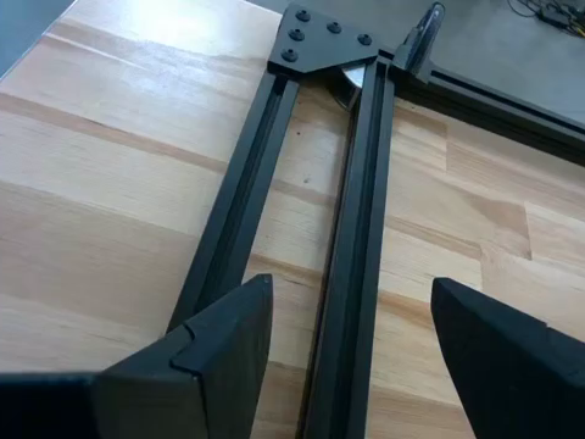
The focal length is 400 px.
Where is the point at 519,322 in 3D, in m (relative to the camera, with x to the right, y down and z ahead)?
(0.044, 0.020, 0.073)

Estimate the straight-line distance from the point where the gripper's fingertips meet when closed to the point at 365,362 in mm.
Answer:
45

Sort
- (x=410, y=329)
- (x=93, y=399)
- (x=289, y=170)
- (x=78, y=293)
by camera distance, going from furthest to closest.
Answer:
(x=289, y=170) → (x=410, y=329) → (x=78, y=293) → (x=93, y=399)

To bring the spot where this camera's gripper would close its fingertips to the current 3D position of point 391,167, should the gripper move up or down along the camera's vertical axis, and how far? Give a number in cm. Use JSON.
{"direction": "up", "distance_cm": 4.8}

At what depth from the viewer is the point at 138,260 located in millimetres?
155

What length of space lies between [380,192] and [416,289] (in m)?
0.05

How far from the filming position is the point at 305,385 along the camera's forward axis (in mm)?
146

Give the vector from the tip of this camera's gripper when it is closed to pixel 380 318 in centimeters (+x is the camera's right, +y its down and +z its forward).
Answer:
(2.0, 2.2, 5.6)

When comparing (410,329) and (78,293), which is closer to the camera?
(78,293)

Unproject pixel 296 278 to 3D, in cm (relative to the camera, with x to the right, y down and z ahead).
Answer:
(0.2, 2.5, 16.7)

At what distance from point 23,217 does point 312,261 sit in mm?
112

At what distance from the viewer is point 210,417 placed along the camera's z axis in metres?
0.06

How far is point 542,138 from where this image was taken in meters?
0.24

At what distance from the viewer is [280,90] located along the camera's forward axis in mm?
202

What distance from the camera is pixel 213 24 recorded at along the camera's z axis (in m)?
0.23

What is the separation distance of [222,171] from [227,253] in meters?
0.05

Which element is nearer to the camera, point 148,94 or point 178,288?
point 178,288

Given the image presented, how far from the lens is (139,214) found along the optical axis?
0.537 feet

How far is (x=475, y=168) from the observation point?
21.9cm

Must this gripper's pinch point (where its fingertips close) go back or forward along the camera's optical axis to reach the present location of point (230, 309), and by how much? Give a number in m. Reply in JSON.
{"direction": "back", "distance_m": 0.025}

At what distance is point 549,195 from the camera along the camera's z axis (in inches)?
8.73

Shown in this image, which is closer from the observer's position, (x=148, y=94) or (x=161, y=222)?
(x=161, y=222)

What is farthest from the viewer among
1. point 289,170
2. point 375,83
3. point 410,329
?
point 375,83

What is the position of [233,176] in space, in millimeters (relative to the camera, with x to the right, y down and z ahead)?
(-24, -18, 164)

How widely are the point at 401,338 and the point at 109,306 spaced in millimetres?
114

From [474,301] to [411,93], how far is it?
18.0cm

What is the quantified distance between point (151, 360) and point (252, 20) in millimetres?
225
